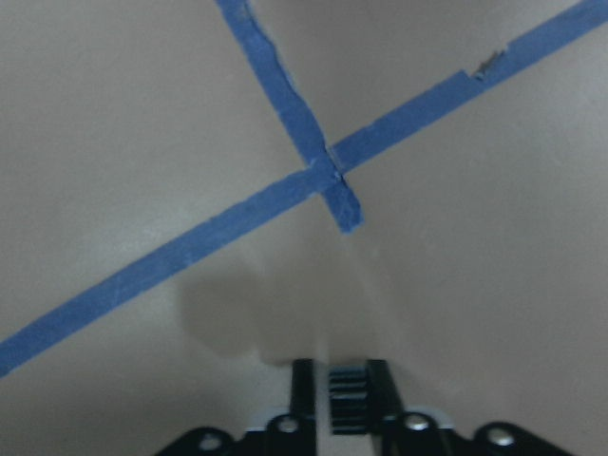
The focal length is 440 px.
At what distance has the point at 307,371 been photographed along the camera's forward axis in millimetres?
147

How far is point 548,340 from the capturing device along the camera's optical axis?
0.164 m

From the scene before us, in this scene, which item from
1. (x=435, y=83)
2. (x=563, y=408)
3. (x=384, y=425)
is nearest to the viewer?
(x=384, y=425)

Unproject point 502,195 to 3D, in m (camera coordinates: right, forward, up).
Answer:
(0.067, 0.151, 0.012)

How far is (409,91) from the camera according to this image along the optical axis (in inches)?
5.57

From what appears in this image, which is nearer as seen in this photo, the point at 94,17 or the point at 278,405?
the point at 94,17

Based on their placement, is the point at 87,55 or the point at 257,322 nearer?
the point at 87,55

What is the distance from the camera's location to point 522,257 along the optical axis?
0.513ft

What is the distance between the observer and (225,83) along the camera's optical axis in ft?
0.442

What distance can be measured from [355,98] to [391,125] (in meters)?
0.015

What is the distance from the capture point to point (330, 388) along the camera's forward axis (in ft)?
0.498

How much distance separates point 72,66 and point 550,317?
0.593ft

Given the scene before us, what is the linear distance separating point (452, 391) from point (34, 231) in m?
0.153

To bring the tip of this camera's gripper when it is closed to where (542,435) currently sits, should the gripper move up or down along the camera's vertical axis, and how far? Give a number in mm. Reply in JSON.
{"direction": "down", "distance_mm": 23}

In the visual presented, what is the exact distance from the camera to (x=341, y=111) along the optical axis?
0.460 feet

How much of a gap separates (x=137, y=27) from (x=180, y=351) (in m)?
0.103

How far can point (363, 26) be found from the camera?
0.136 metres

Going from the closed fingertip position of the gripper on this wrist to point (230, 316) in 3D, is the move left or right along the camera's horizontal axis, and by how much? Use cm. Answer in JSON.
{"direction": "left", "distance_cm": 3.8}

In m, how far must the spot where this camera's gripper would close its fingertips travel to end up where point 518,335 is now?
0.068

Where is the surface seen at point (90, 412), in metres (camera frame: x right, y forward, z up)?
(-0.073, 0.149, -0.062)

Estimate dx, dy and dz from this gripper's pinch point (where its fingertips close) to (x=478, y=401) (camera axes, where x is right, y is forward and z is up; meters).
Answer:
(0.052, 0.005, -0.007)

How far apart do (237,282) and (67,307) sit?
0.178 ft

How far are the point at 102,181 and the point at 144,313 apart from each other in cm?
4.4

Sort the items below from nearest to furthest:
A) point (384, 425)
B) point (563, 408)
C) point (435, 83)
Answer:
point (384, 425) → point (435, 83) → point (563, 408)

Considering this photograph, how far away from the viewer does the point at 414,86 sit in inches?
5.57

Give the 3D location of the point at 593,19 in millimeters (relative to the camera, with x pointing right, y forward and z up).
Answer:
(95, 144, 69)

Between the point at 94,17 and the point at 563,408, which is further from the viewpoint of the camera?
the point at 563,408
